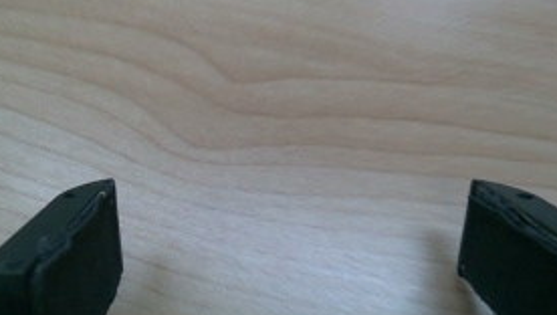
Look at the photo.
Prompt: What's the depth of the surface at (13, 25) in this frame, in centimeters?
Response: 15.0 centimeters

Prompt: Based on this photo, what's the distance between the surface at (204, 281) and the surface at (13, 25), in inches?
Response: 4.6 inches

